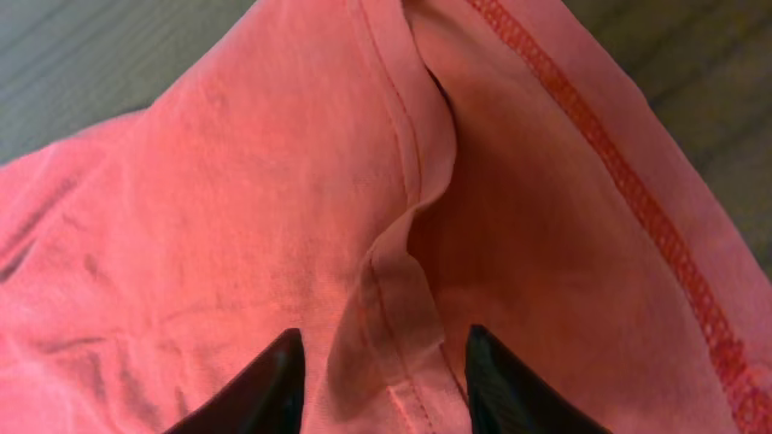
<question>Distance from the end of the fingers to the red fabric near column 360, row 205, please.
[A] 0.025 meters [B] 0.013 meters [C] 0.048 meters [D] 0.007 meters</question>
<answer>C</answer>
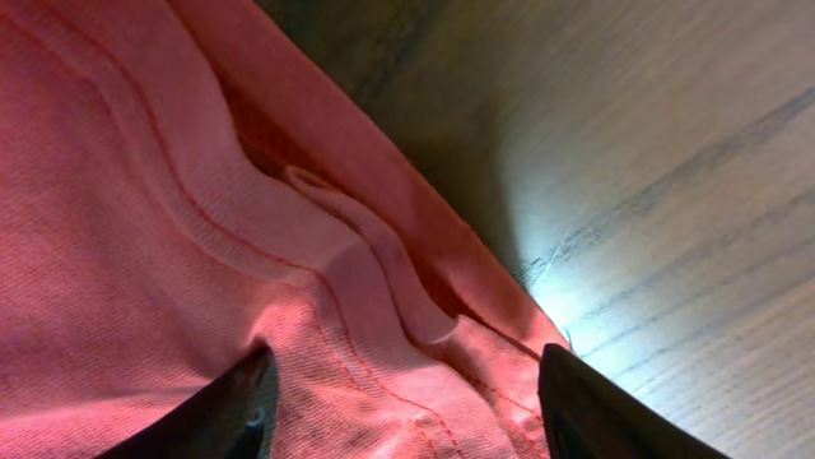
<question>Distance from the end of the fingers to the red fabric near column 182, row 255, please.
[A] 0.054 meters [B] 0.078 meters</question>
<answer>A</answer>
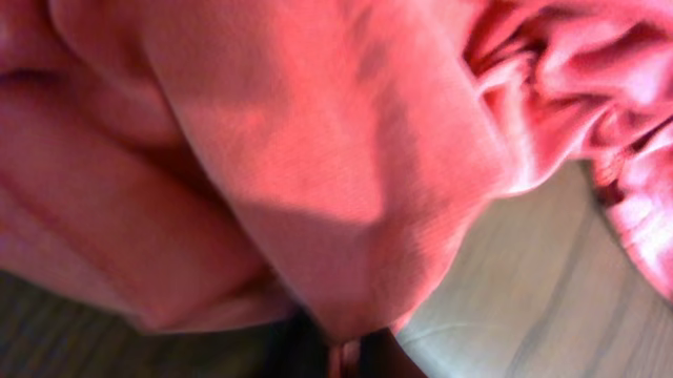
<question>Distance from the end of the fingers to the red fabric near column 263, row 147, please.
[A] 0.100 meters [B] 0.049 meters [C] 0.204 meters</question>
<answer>B</answer>
